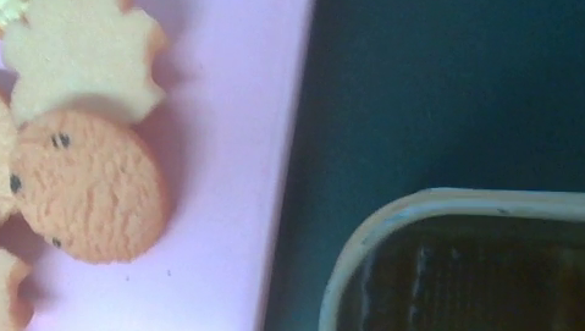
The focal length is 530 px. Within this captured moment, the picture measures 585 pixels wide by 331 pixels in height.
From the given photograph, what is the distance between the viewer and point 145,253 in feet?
0.470

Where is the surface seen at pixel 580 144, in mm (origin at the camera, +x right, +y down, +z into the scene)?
(67, -5, 119)

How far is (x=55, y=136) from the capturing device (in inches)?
5.06

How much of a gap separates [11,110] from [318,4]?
0.083 metres

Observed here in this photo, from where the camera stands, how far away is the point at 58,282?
15.0cm

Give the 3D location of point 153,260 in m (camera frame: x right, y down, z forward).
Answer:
(-0.037, 0.026, 0.143)

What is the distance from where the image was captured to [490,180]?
0.123 m

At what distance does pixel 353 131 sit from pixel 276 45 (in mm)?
29

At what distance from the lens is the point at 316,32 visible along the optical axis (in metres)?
0.135

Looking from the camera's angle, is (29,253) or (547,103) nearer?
(547,103)

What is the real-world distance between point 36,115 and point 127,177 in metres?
0.031

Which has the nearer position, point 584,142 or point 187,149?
point 584,142

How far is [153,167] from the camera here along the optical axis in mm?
128

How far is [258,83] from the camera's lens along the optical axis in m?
0.136

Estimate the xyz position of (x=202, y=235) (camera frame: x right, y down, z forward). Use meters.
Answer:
(-0.023, 0.018, 0.139)

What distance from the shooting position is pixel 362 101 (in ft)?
0.433

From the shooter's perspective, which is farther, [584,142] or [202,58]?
[202,58]

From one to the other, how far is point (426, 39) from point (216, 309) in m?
0.086

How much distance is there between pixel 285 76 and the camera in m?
0.134

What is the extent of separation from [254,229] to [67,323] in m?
0.062

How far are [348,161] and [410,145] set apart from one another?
0.016 meters
